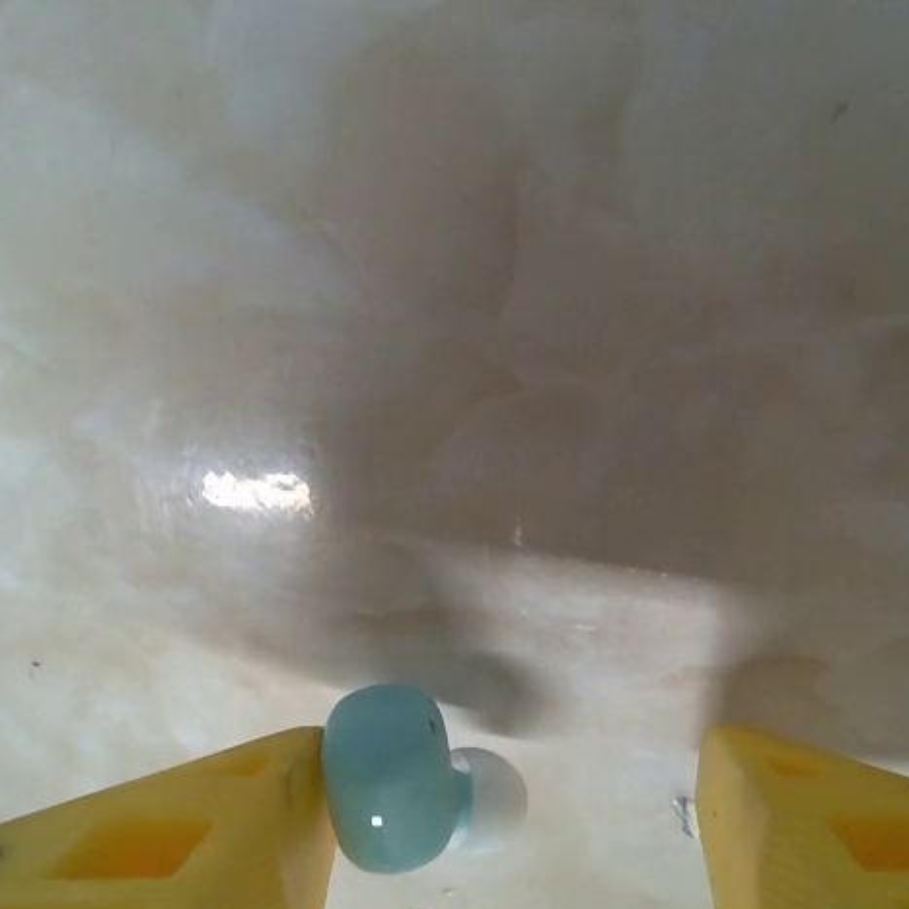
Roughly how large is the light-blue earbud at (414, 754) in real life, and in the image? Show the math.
Physical size ≈ 2.0 cm
Edge pixels: (394, 685), (442, 852)
Size in the image = sqrt((442 - 394)^2 + (852 - 685)^2) = 174 px
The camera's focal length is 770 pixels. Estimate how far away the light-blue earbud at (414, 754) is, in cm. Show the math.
Depth = focal length * physical size / size in the image = 770 * 2.0 / 174 = 8.9 cm
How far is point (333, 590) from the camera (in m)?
0.094
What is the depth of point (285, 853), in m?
0.075
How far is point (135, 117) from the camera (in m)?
0.072
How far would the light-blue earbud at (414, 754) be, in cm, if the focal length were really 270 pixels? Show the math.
Depth = focal length * physical size / size in the image = 270 * 2.0 / 174 = 3.1 cm
